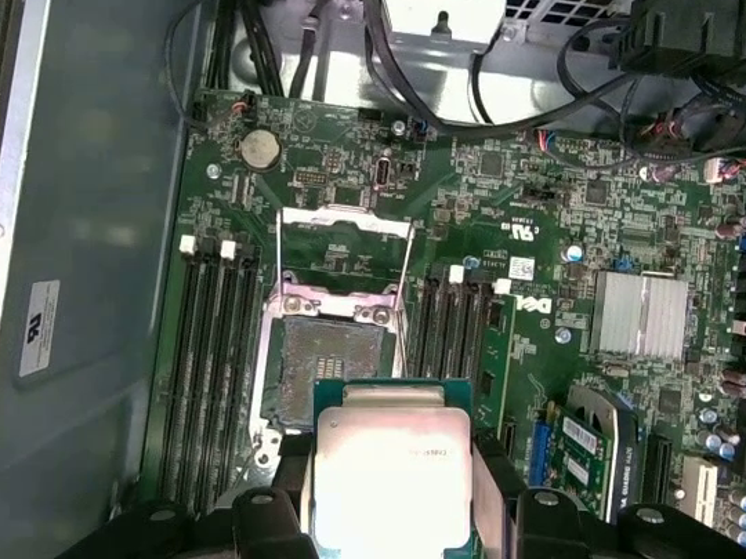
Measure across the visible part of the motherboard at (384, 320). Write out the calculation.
True size ≈ 30.3 cm
Endpoints: (164, 296), (731, 359)
Apparent size = sqrt((731 - 164)^2 + (359 - 296)^2) = 570 px
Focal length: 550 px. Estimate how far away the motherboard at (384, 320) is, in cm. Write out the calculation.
Depth = focal length * true size / apparent size = 550 * 30.3 / 570 = 29.2 cm
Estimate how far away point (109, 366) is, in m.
0.237
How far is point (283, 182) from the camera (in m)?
0.292
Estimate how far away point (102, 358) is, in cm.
22.8
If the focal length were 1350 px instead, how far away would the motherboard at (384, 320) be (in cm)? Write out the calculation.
Depth = focal length * true size / apparent size = 1350 * 30.3 / 570 = 71.8 cm
